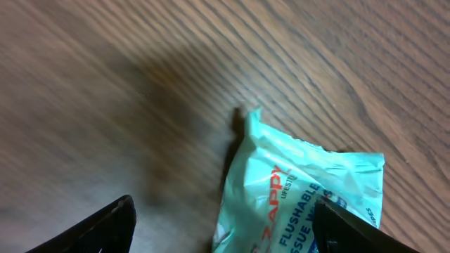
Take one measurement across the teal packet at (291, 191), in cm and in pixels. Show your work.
Physical span: about 7.9 cm
Endpoints: (226, 178), (380, 210)
Span in pixels = sqrt((380 - 226)^2 + (210 - 178)^2) = 157 px
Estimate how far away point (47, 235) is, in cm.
11.3
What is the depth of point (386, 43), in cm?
12.9
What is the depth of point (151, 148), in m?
0.116
